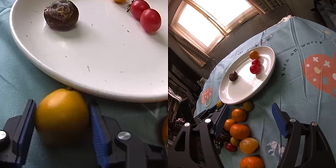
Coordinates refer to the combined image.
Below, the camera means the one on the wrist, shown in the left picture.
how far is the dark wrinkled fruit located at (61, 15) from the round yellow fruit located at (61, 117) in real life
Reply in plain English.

12.8cm

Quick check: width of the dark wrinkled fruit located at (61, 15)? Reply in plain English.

Looks like 4.2cm.

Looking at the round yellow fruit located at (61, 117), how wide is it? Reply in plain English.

Around 3.8cm, I'd say.

